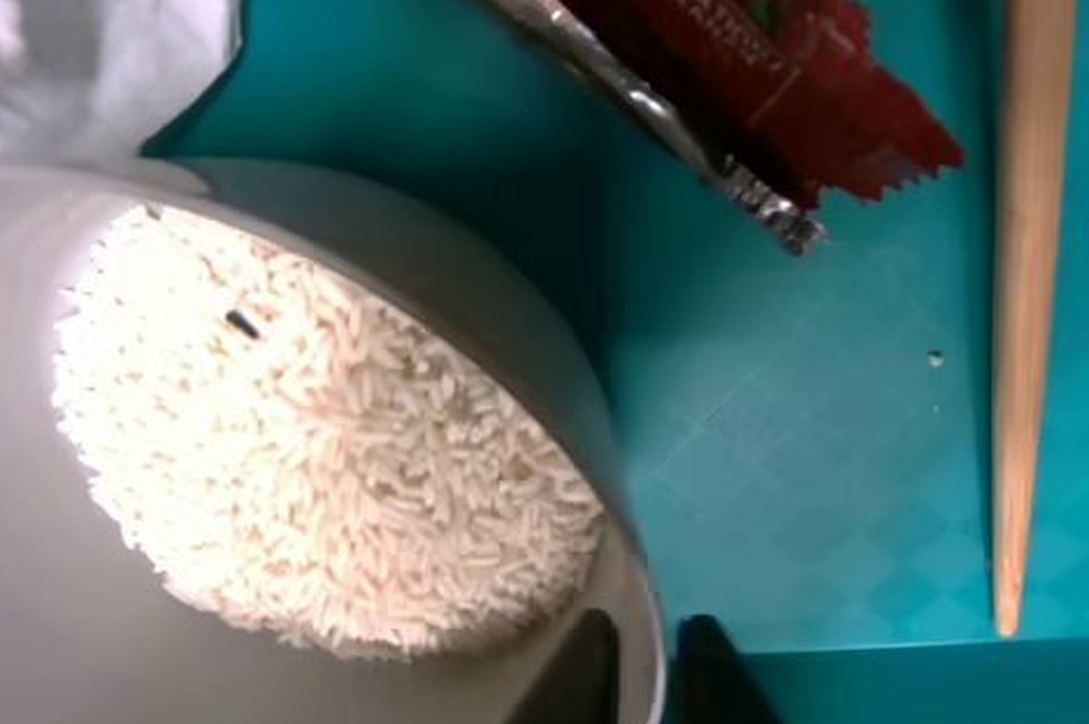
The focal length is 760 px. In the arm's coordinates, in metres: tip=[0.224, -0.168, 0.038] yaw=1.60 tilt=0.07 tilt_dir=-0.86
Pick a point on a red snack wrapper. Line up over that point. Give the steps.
Red snack wrapper: pixel (744, 38)
Going straight down, the gripper lands at: (660, 449)
Gap right in the image ≈ 0.009 m
Gap up in the image ≈ 0.070 m
Image right, in the arm's axes = (cos(yaw), sin(yaw)) = (cos(1.60), sin(1.60)) = (-0.029, 1.000)
Image up, in the arm's axes = (-sin(yaw), cos(yaw)) = (-1.000, -0.029)
Move = gap right * image right + gap up * image up = 0.009 * (-0.029, 1.000) + 0.070 * (-1.000, -0.029) = (-0.070, 0.007) m
New position = tip + move = (0.224, -0.168) + (-0.070, 0.007) = (0.154, -0.161) m
Length of the move = sqrt((-0.070)^2 + 0.007^2) = 0.070 m
Lined up before moving (within 0.02 m)? 0.070 >= 0.02, so no
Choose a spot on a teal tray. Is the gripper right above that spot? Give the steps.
Teal tray: pixel (804, 432)
Going straight down, the gripper lands at: (660, 449)
Gap right in the image ≈ 0.025 m
Gap up in the image ≈ 0.005 m
Image right, in the arm's axes = (cos(yaw), sin(yaw)) = (cos(1.60), sin(1.60)) = (-0.029, 1.000)
Image up, in the arm's axes = (-sin(yaw), cos(yaw)) = (-1.000, -0.029)
Move = gap right * image right + gap up * image up = 0.025 * (-0.029, 1.000) + 0.005 * (-1.000, -0.029) = (-0.006, 0.025) m
New position = tip + move = (0.224, -0.168) + (-0.006, 0.025) = (0.218, -0.143) m
Length of the move = sqrt((-0.006)^2 + 0.025^2) = 0.026 m
Lined up (within 0.02 m)? 0.026 >= 0.02, so no
